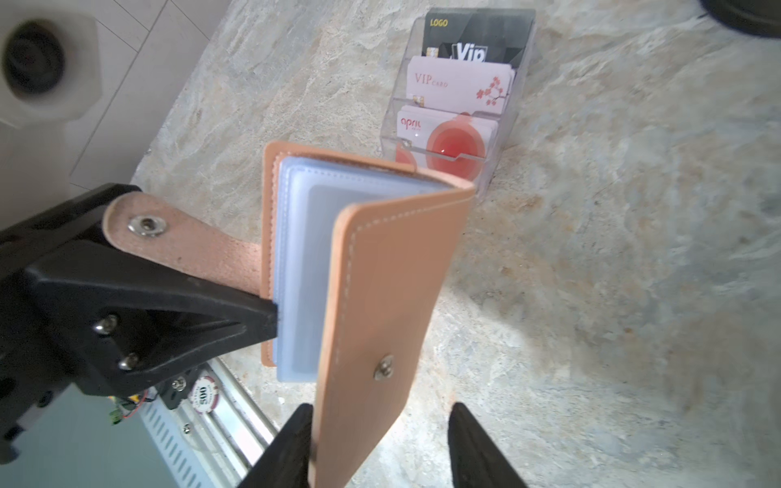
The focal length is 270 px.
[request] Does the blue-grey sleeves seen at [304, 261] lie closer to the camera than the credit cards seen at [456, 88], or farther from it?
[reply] Closer.
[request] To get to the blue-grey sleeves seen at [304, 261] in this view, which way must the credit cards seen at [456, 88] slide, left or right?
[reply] Left.
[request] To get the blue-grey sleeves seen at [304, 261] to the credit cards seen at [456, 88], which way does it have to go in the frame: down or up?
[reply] Up.
